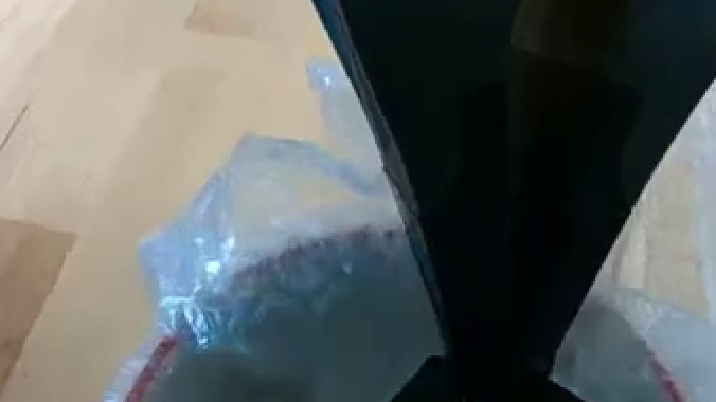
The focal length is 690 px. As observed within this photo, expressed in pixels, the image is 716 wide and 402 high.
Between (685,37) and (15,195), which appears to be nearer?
(685,37)

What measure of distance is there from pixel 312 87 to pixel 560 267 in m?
0.200

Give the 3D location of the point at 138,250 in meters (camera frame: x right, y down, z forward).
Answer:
(-0.076, 0.018, 0.245)

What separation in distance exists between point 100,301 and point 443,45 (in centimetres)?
18.2

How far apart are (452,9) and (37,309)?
7.66 inches

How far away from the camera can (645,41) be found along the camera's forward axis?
9.2 centimetres

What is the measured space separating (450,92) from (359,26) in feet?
0.047

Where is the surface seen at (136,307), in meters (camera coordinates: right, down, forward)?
(-0.073, 0.036, 0.232)

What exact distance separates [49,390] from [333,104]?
14.9 cm

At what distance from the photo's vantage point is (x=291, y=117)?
0.284m

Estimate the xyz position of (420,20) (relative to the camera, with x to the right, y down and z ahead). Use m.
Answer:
(0.008, -0.022, 0.086)

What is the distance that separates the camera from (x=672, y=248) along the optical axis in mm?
257

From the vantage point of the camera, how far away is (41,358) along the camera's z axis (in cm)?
22.0

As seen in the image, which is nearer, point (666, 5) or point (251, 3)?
point (666, 5)

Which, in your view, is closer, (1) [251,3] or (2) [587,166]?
(2) [587,166]

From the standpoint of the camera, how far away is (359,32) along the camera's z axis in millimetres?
86

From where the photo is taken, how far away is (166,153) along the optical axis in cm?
27.0

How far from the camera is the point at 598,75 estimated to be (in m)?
0.097

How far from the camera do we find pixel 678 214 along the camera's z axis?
26.4cm

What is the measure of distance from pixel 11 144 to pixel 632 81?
0.244m

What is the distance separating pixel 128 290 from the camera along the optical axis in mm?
235
